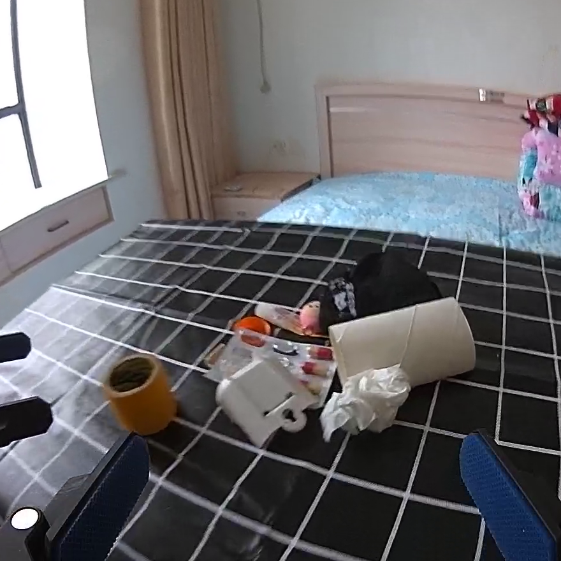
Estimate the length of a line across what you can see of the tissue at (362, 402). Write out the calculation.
Real size ≈ 5.1 cm
Edges: (323, 409), (408, 394)
Apparent size = √((408 − 323)² + (409 − 394)²) = 86 px
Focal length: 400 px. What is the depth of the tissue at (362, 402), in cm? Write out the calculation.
Distance = focal length × real size ÷ apparent size = 400 × 5.1 ÷ 86 = 23.7 cm
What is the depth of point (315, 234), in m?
0.47
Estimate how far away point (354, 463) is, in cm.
22.1
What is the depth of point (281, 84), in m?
1.71
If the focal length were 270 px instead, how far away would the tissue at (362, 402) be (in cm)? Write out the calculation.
Distance = focal length × real size ÷ apparent size = 270 × 5.1 ÷ 86 = 16.0 cm
